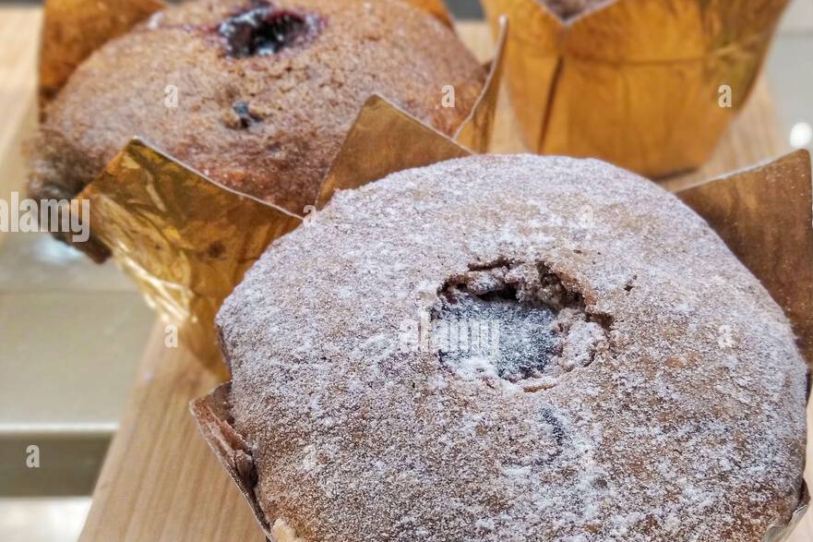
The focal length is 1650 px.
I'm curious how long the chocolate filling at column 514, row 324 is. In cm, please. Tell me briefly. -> Best guess, 2.7 cm.
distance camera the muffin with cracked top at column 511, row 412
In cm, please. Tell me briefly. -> Roughly 23.9 cm from the viewpoint.
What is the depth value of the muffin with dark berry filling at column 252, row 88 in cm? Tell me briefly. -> I'd estimate 29.9 cm.
